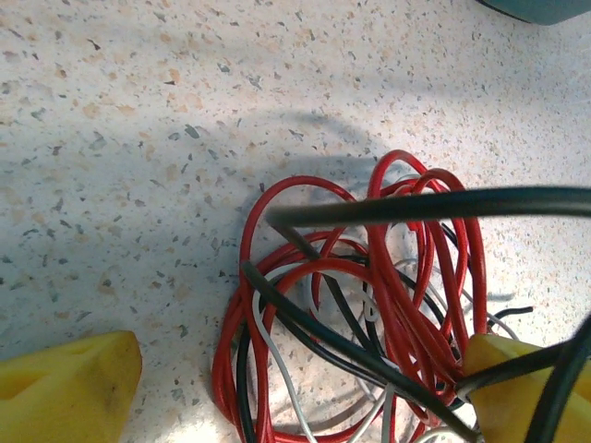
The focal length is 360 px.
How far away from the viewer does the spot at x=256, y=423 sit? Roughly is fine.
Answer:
~4in
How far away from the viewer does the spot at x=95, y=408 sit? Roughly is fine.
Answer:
~3in
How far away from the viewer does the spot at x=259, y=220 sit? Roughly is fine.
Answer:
~5in
